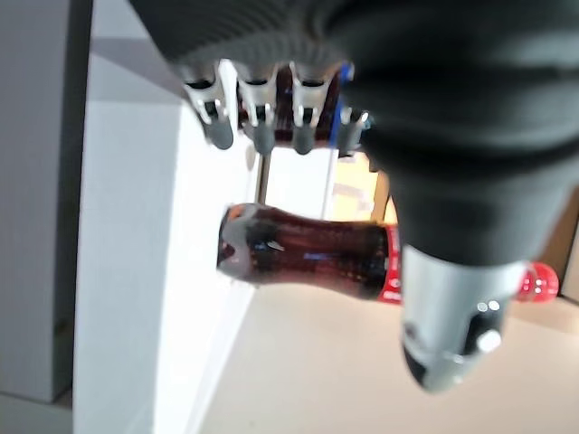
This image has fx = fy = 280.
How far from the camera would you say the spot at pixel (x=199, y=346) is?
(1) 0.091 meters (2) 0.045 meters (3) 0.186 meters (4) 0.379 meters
3
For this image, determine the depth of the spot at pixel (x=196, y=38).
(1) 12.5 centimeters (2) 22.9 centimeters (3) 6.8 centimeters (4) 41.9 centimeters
3
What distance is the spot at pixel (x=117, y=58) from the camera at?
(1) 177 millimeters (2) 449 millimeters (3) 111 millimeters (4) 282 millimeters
3
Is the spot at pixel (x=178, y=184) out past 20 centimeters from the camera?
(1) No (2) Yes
1
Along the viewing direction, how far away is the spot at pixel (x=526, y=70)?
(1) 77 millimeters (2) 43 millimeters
2
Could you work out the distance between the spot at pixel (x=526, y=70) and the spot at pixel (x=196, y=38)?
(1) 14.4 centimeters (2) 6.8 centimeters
2
